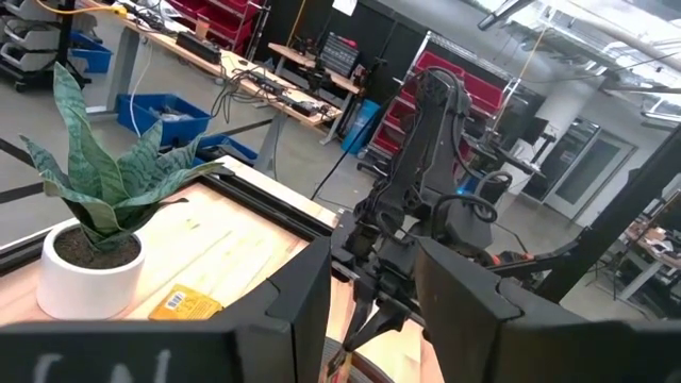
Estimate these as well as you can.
**Say how far the surface at (x=584, y=148) is from the surface at (x=503, y=83). (in m)**
roughly 1.41m

**Range to the surface at (x=620, y=255)? (in m)**
roughly 4.20m

**Using depth, how far is the surface at (x=535, y=364) from the surface at (x=620, y=255)? (in m)**
roughly 5.42m

**Please tell me the depth of the surface at (x=11, y=134) as seen from the camera. (in m)**
roughly 1.92m

**Which one's further back, the surface at (x=503, y=83) or the surface at (x=48, y=87)?**
the surface at (x=503, y=83)

**Which is nearest the camera out of the surface at (x=584, y=148) and the surface at (x=535, y=364)?**
the surface at (x=535, y=364)

**How much distance separates the camera from the surface at (x=63, y=289)? (in m)**
roughly 0.35m

**Next, the distance between the surface at (x=63, y=289) and the surface at (x=11, y=134). (in m)**
roughly 2.27m

